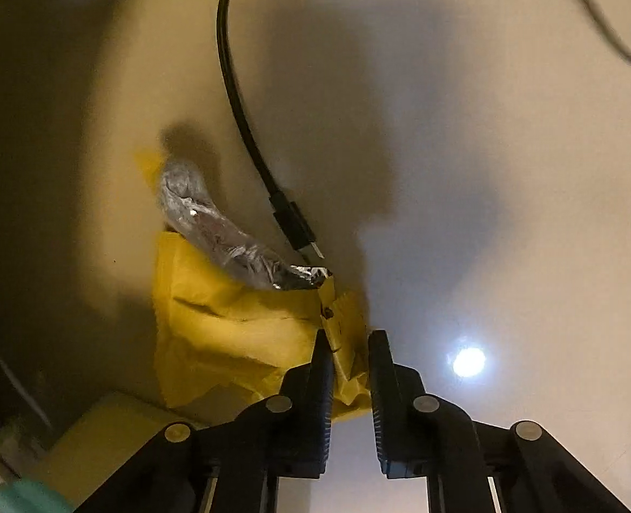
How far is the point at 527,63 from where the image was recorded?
0.082m

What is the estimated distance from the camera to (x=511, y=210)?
9.9cm

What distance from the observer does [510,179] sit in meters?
0.096

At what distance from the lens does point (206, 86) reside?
102 mm

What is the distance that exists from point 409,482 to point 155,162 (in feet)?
0.626

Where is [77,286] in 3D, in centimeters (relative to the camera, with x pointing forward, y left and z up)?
(13.5, 12.0, -1.4)

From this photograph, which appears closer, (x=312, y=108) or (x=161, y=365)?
(x=312, y=108)

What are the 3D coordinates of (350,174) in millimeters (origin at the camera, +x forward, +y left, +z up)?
(103, -11, 26)

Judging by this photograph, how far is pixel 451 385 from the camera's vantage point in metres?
0.123

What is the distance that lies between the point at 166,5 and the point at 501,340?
0.187 meters

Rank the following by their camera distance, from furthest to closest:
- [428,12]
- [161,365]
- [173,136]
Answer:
[161,365] > [173,136] > [428,12]

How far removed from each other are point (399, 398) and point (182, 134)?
110 mm

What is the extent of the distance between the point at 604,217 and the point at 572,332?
5.1 centimetres

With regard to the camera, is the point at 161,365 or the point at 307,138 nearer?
the point at 307,138

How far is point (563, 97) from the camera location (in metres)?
0.083

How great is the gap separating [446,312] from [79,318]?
0.578 feet

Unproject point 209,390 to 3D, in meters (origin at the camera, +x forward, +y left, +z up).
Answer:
(0.141, 0.051, -0.062)

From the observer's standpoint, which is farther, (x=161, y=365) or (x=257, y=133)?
(x=161, y=365)

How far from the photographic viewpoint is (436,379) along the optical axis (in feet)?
0.401

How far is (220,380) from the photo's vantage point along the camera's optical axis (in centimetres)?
12.8

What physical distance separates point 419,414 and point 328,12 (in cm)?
12.0

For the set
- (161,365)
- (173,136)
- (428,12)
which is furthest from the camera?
(161,365)

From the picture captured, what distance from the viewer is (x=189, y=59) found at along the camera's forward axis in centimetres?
9.8
